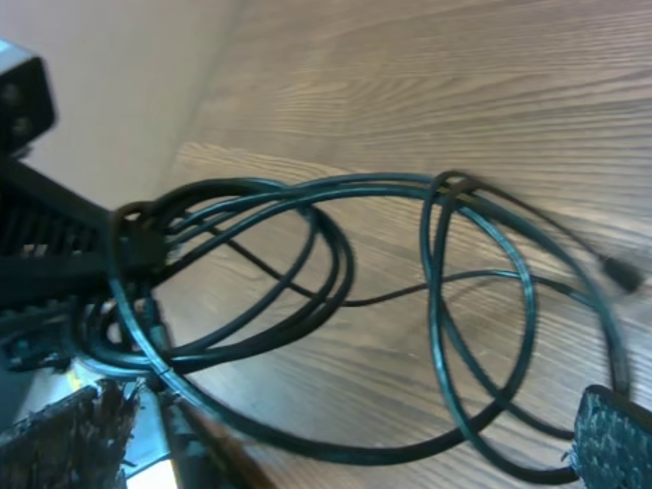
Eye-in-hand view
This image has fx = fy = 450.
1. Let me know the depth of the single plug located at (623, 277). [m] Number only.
0.298
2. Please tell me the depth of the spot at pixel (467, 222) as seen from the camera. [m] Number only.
0.403
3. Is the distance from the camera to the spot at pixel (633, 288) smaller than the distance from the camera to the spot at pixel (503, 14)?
yes
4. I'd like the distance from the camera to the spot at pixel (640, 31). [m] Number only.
0.343
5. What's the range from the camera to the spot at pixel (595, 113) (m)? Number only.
0.348
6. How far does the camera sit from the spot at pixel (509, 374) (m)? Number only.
0.333
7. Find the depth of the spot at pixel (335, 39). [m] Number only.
0.667
